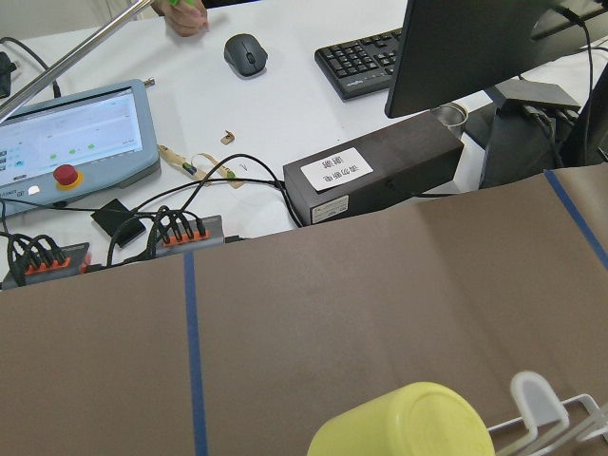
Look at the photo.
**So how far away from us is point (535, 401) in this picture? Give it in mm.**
204 millimeters or so.

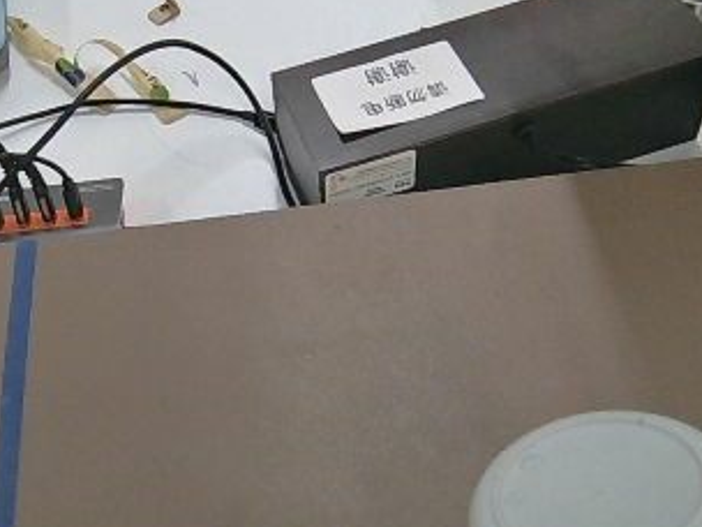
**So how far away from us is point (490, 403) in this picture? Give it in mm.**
426 millimeters or so.

